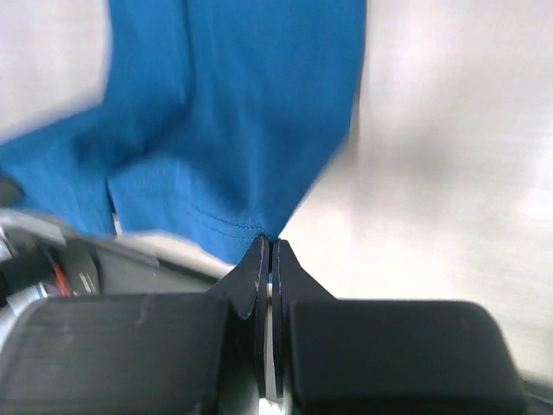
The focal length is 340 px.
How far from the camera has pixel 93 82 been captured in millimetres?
331

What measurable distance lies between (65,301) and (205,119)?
0.773 ft

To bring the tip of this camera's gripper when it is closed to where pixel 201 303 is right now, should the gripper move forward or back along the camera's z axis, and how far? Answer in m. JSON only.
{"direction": "back", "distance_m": 0.114}

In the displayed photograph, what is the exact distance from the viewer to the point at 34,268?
415 millimetres

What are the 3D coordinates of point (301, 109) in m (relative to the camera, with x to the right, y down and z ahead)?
(0.016, -0.066, 0.230)

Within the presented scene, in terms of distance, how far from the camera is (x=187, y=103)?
260mm

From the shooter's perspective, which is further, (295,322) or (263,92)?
(263,92)

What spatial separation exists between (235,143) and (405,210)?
0.418ft

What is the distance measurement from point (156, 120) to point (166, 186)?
0.096 metres

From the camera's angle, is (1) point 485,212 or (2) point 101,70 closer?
(1) point 485,212

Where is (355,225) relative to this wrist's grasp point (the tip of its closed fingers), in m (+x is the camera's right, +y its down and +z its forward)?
(0.059, -0.005, 0.098)

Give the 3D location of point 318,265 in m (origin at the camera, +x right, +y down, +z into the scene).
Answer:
(0.032, 0.047, 0.270)

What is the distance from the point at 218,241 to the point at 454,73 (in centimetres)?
16.5

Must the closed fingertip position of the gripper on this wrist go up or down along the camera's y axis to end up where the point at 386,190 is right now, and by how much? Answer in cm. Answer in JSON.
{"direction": "up", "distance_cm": 2.9}

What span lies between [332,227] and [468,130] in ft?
0.362

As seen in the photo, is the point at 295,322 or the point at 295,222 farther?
the point at 295,222

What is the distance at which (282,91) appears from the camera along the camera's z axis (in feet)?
0.762

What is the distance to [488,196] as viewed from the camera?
0.666ft

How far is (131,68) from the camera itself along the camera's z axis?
10.77 inches

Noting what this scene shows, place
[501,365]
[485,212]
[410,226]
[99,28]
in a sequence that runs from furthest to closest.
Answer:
[99,28]
[410,226]
[485,212]
[501,365]

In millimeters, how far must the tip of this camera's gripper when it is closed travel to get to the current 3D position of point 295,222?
121

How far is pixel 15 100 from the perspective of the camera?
399mm

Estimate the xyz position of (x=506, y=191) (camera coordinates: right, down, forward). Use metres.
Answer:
(0.136, -0.009, 0.198)

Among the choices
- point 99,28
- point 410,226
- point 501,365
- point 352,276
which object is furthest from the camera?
point 99,28

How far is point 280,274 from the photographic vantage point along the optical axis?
0.330 ft

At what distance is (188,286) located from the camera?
0.345m

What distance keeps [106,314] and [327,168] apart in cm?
22.1
